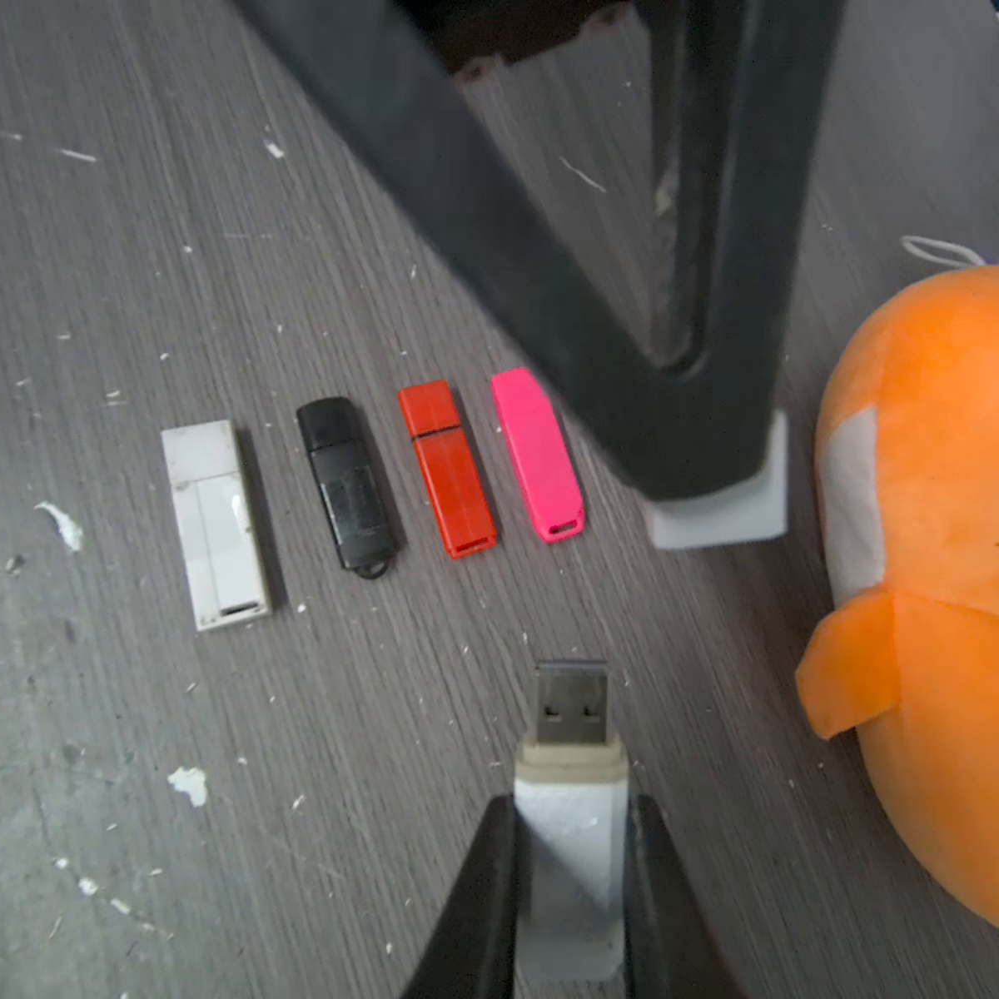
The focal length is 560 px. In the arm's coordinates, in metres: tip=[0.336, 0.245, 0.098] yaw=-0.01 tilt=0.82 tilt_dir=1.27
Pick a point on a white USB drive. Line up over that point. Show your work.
White USB drive: at (569, 768)
Where the gripper would land: (580, 823)
Gap right in the image: about -0.004 m
Gap up in the image: about 0.009 m
Image right, in the arm's axes = (cos(yaw), sin(yaw)) = (cos(-0.01), sin(-0.01)) = (1.000, -0.010)
Image up, in the arm's axes = (-sin(yaw), cos(yaw)) = (0.010, 1.000)
Move = gap right * image right + gap up * image up = -0.004 * (1.000, -0.010) + 0.009 * (0.010, 1.000) = (-0.004, 0.009) m
Goal = tip + move = (0.336, 0.245) + (-0.004, 0.009) = (0.332, 0.254) m
Distance to move = sqrt((-0.004)^2 + 0.009^2) = 0.010 m
Already lined up (within 0.02 m)? 0.010 < 0.02, so yes
